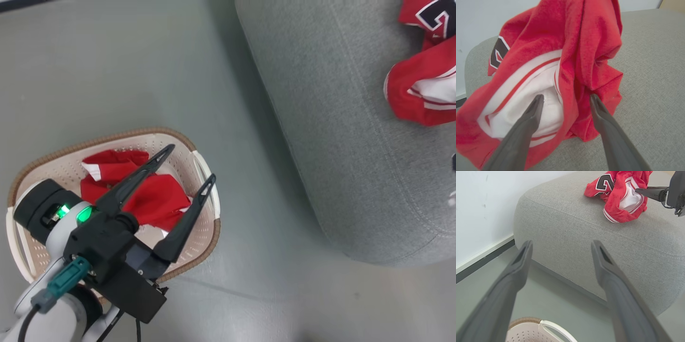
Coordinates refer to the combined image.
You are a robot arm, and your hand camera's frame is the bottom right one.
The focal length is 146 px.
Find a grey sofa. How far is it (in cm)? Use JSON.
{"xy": [639, 245], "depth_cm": 34.5}
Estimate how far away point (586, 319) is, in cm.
49.5
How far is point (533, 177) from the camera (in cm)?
65.5
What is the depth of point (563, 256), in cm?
43.9
